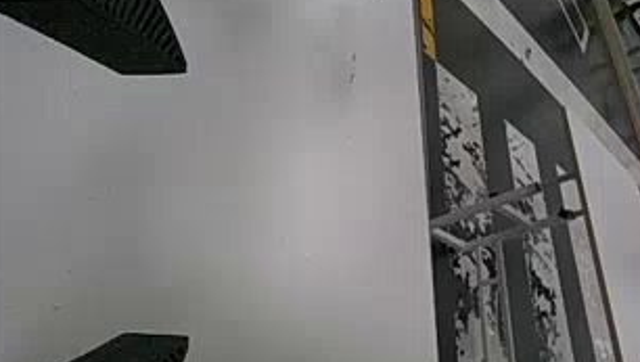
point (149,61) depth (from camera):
17.0 centimetres
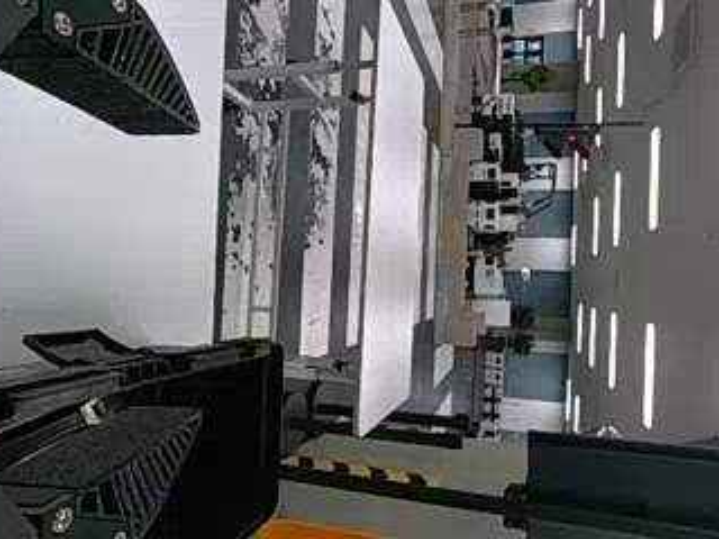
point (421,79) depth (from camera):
177.9 centimetres
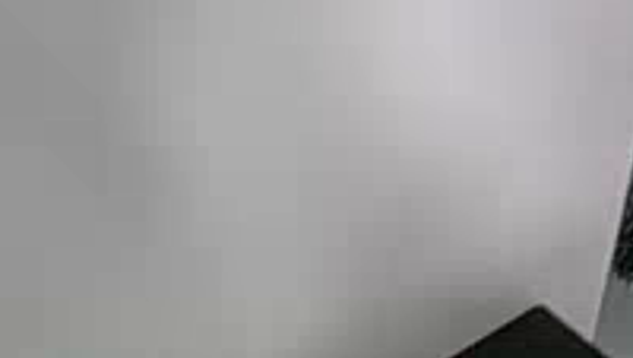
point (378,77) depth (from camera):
39.7 centimetres
